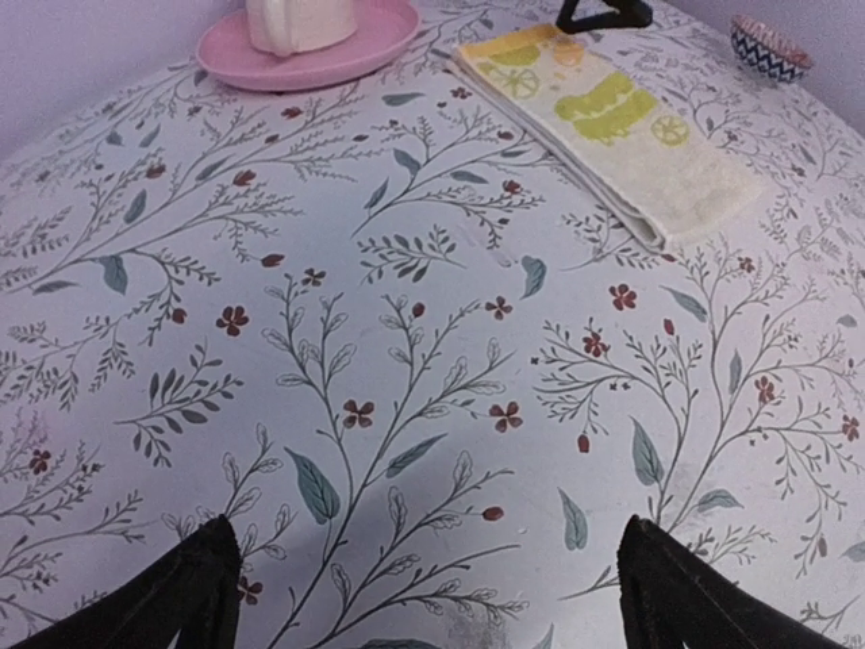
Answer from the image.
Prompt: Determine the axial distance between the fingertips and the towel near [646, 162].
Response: 0.222 m or so.

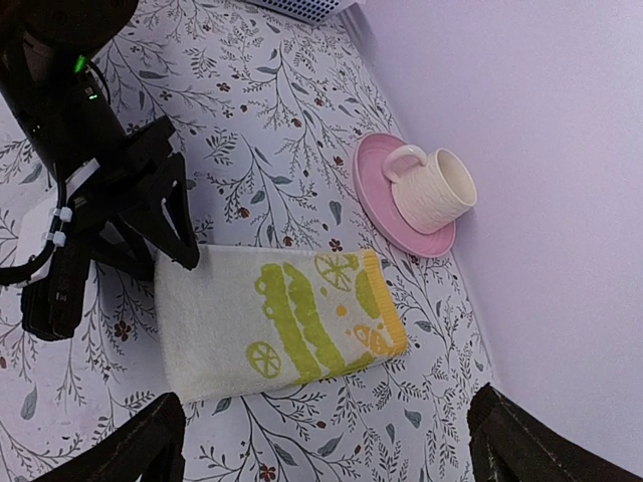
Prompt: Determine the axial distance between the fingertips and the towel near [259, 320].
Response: 0.160 m or so.

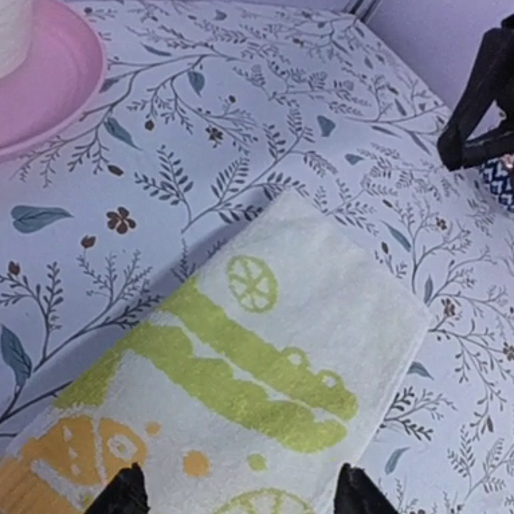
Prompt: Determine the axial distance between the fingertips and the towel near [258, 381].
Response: 0.103 m or so.

